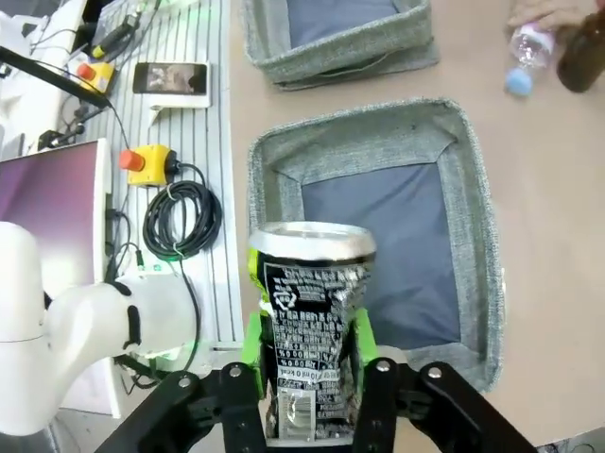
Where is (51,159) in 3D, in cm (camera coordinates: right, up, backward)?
(-58.4, 17.5, -62.3)

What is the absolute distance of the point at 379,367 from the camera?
10.4 cm

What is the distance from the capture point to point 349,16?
1.313ft

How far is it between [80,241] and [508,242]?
0.742 meters

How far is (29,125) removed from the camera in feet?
2.216

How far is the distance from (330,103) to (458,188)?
0.621 feet

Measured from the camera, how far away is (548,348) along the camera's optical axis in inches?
11.98

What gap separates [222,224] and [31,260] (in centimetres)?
34.9

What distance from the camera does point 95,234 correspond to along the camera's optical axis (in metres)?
0.607

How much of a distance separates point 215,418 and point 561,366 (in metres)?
0.401

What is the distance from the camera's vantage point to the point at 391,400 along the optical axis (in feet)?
0.298

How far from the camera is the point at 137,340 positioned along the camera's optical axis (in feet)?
1.442

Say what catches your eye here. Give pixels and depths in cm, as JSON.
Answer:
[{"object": "Can basket", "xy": [475, 202], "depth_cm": 29.9}]

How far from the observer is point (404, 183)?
36.3 centimetres

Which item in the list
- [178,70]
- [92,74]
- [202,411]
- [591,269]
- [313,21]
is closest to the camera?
[202,411]

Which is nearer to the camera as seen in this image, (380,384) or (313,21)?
(380,384)

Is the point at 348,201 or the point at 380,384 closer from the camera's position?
the point at 380,384

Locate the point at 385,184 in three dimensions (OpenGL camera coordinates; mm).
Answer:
(92, 56, -370)
